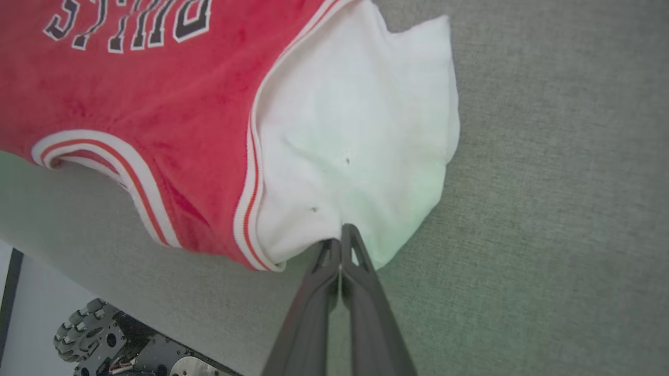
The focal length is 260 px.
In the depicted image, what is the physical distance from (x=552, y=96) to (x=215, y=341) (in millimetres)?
246

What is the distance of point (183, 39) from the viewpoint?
151 millimetres

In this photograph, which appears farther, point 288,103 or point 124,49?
point 124,49

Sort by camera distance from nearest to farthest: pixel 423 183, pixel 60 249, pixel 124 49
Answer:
pixel 423 183, pixel 124 49, pixel 60 249

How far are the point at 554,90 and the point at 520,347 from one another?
0.126 meters

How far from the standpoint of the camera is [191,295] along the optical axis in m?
0.181

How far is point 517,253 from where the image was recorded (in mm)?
125

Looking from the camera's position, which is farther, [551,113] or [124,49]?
[124,49]

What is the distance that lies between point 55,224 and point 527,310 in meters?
0.369

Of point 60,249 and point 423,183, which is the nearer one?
point 423,183

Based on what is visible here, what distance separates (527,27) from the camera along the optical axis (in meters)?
0.127

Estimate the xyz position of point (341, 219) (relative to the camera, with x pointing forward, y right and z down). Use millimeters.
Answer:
(105, 3, 13)

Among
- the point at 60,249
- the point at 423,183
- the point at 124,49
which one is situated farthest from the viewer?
the point at 60,249

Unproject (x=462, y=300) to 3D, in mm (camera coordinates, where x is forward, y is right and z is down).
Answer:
(132, 66, 58)

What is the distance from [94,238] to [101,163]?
95 millimetres

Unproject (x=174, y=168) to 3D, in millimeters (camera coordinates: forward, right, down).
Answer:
(140, -86, -10)

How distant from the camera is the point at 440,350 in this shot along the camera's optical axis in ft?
0.441

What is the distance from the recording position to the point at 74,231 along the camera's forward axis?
0.724 ft

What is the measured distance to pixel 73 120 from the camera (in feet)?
0.537

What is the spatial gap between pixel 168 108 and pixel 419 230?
0.515ft

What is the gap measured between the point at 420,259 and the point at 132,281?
0.214m

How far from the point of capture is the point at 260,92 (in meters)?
0.122

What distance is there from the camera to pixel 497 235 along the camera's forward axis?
128mm
